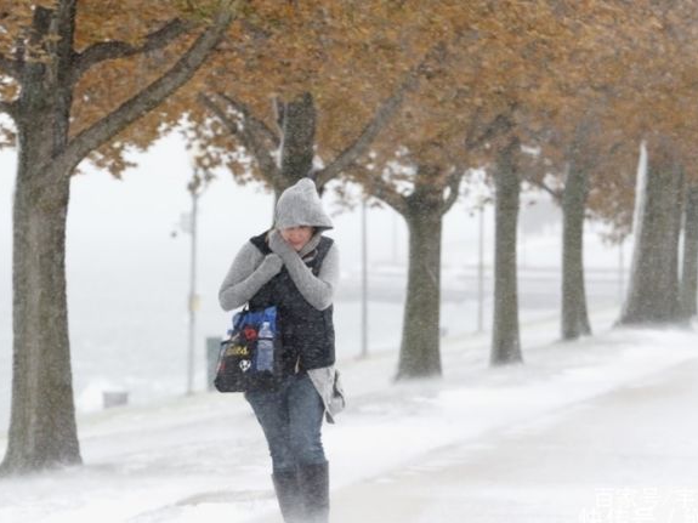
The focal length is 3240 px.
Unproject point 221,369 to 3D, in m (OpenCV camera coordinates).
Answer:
(-0.66, 0.56, 16.86)

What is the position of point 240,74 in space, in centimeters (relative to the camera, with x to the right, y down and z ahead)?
(-121, -210, 3638)

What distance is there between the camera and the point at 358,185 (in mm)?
56594

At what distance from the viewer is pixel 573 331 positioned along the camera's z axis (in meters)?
74.0

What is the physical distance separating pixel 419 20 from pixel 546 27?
2012 mm

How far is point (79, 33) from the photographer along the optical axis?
1239 inches

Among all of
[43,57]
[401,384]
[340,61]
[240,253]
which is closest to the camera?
[240,253]

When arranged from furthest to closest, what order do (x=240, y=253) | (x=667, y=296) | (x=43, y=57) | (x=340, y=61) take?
(x=667, y=296) → (x=340, y=61) → (x=43, y=57) → (x=240, y=253)

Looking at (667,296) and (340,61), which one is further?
(667,296)

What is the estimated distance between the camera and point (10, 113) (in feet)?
97.2

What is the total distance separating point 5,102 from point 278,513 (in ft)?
30.7

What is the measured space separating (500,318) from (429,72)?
18.9 m

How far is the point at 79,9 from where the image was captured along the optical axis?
3042cm

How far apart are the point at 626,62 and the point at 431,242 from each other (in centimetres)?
437

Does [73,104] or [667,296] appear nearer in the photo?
[73,104]

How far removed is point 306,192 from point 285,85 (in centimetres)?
2009

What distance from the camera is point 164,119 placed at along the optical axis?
131ft

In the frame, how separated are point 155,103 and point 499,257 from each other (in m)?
30.7

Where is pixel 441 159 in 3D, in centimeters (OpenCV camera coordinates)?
(147, -162, 5152)

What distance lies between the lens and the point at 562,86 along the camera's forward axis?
172 ft

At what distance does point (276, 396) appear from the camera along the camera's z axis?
17.0 metres

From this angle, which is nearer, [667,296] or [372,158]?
[372,158]

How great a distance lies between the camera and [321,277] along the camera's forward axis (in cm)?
1703
